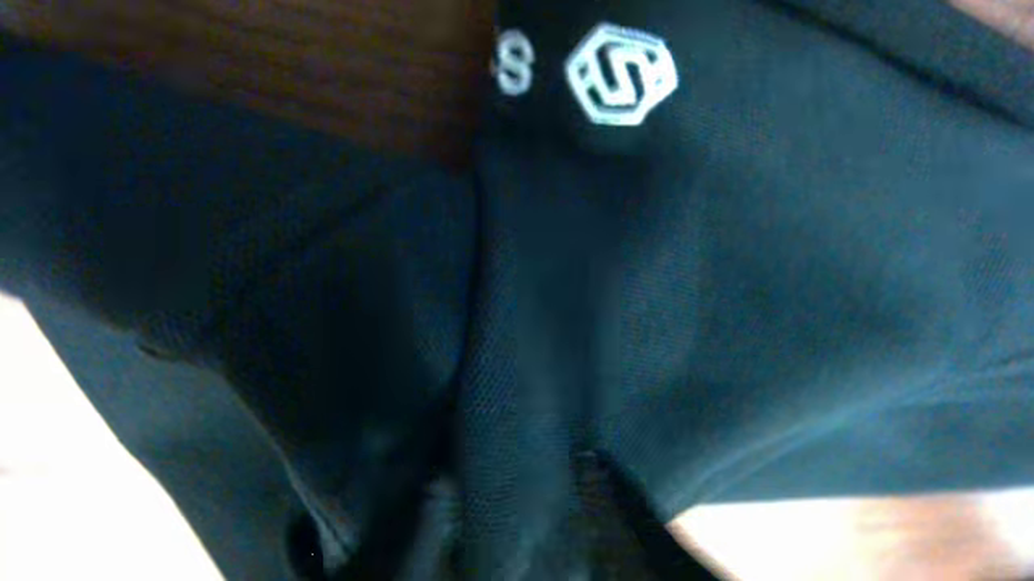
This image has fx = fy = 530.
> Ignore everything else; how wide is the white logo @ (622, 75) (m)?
0.021 m
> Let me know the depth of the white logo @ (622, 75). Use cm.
11.6 cm
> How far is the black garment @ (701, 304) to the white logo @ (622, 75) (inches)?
2.8 in
